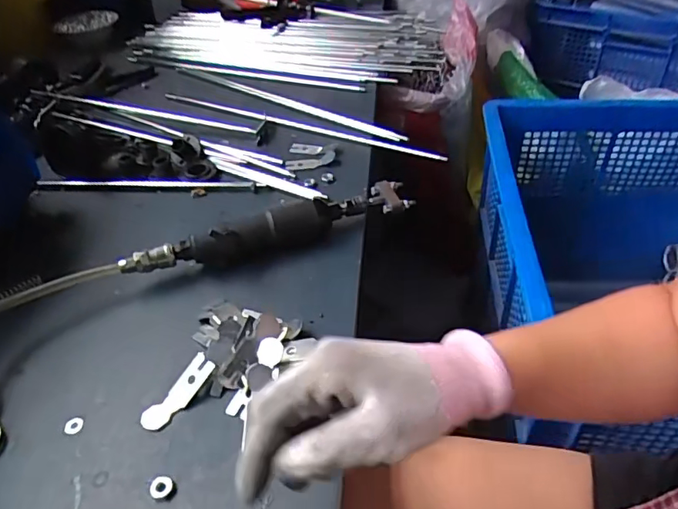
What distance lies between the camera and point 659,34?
112.2cm

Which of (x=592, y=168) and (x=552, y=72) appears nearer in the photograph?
(x=592, y=168)

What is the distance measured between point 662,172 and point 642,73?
1.357 feet

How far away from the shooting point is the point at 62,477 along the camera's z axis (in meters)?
0.36

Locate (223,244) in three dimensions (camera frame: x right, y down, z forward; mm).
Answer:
(-108, -10, 485)

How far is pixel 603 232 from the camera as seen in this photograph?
989mm

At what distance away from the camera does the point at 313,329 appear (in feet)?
1.45

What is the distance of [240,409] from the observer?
0.39 metres

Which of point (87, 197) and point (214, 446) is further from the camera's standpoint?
point (87, 197)

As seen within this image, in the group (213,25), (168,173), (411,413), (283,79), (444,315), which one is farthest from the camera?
(444,315)

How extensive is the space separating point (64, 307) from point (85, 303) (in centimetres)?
1.8

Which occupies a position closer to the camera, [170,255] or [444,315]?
[170,255]

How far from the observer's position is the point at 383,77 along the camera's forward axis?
0.83 meters

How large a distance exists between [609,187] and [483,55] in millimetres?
463

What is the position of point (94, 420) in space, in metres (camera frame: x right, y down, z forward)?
(-0.182, 0.123, 0.391)

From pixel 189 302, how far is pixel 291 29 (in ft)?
2.27

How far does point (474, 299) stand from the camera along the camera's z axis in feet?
3.72

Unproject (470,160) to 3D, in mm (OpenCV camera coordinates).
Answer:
(261, -187, 1019)

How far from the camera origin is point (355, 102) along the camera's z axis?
854mm

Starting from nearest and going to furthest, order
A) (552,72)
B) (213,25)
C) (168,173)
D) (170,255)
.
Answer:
(170,255) → (168,173) → (213,25) → (552,72)

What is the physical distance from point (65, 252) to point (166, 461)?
1.045 ft

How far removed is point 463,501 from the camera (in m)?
0.40

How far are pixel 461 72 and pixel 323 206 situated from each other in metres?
0.54
